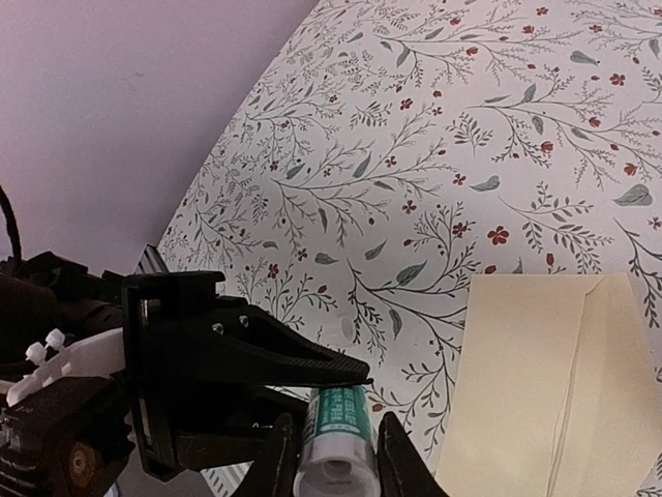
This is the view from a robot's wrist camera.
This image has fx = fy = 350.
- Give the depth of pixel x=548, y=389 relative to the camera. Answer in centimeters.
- Maybe 20.1 cm.
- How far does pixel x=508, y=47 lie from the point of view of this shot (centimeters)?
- Close to 31.6 cm.
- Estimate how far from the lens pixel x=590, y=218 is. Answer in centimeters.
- It's 22.1 cm away.
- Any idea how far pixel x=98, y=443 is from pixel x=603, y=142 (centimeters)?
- Just about 36.8 cm.
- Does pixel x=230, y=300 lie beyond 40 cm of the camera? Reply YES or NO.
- NO
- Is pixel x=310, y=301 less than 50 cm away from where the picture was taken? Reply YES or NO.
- YES
